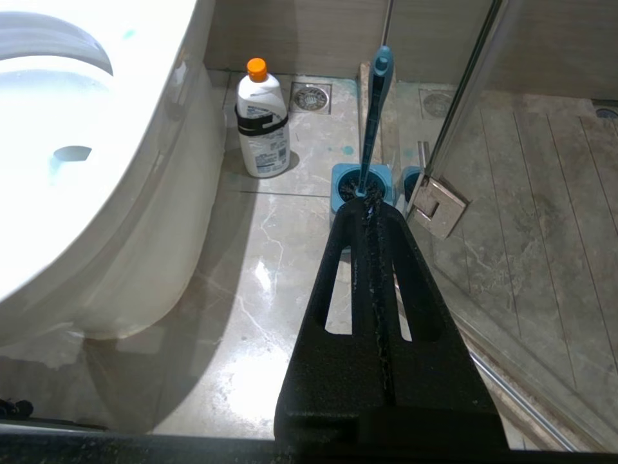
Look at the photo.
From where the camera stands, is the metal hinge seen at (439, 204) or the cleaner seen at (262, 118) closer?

metal hinge

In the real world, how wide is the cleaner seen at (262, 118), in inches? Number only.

3.5

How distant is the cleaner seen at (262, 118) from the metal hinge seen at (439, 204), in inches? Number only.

14.1

